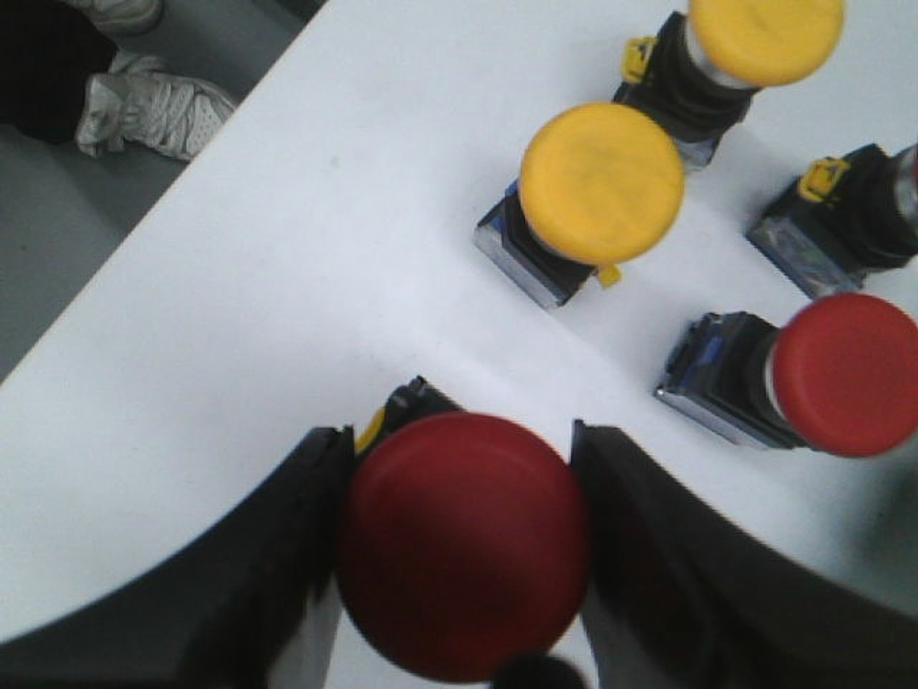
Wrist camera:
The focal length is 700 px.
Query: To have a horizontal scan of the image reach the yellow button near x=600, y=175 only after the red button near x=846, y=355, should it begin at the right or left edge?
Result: right
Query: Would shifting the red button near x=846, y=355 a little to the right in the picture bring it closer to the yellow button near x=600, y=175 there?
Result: no
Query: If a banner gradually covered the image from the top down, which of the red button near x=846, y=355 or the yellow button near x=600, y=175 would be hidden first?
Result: the yellow button
